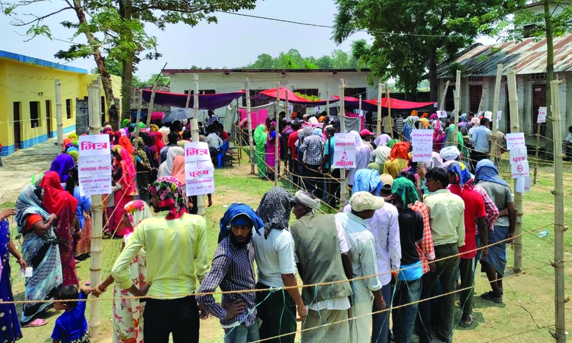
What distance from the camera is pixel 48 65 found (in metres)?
22.3

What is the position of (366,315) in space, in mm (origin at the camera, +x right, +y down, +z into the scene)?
(644, 1156, 4107)

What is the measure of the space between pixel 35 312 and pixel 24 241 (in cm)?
81

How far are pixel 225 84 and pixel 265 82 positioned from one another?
208 centimetres

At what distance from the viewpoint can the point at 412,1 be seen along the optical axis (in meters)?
21.7

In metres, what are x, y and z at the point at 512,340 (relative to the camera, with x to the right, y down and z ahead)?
(2.23, 1.66, 5.05)

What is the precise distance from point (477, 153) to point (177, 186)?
11206mm

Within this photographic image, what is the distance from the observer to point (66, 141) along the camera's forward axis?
8906mm

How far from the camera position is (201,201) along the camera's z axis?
5600 millimetres

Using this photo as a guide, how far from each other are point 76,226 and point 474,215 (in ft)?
14.5

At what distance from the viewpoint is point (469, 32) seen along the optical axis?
22.1 meters

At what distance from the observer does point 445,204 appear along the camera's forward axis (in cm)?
482

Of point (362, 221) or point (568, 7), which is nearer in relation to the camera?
point (362, 221)

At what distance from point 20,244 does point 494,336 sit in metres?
6.87

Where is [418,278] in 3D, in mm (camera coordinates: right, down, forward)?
(1180, 959, 4575)

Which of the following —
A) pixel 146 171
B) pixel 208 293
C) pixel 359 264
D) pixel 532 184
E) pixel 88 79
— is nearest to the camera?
pixel 208 293

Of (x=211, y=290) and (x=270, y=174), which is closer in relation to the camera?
(x=211, y=290)

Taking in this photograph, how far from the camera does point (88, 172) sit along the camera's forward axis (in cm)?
464

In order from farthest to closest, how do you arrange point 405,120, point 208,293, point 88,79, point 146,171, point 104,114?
point 88,79 > point 104,114 > point 405,120 > point 146,171 > point 208,293

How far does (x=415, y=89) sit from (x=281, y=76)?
6.95 m

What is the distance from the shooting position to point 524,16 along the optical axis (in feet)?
48.7

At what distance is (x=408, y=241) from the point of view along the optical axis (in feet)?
14.7

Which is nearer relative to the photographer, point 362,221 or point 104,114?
point 362,221
